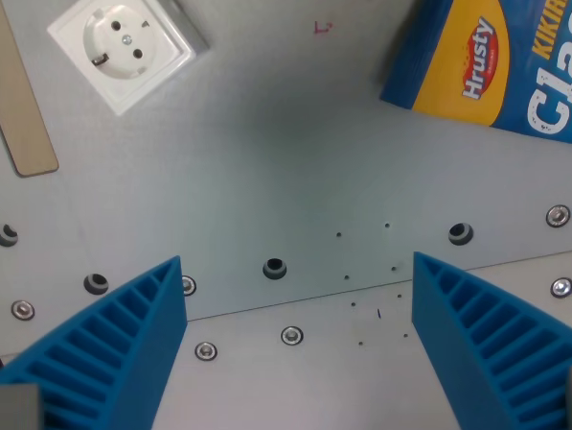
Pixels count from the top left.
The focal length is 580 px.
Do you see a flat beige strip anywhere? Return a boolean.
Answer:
true
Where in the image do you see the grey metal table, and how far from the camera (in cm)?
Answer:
(271, 164), 34.2 cm
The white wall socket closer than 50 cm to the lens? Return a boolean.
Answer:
true
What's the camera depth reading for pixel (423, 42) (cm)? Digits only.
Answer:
30.0
